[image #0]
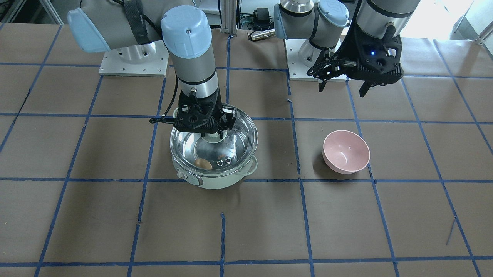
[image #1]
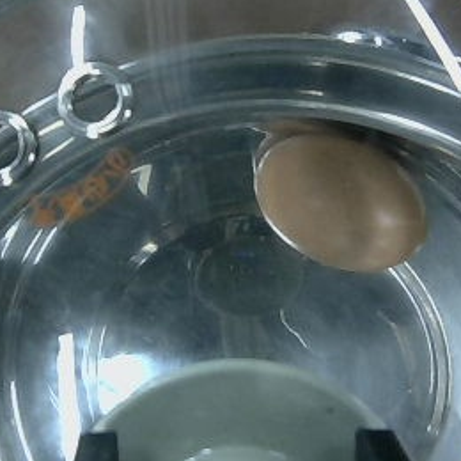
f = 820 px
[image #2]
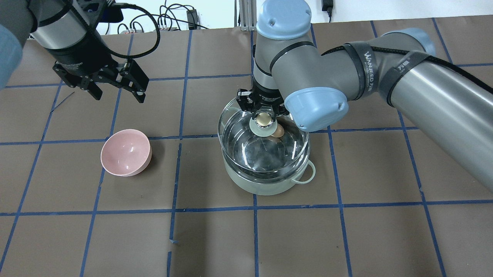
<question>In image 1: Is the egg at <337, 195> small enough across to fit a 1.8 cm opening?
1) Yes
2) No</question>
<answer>2) No</answer>
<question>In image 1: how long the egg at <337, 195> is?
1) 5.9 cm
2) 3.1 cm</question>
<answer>1) 5.9 cm</answer>
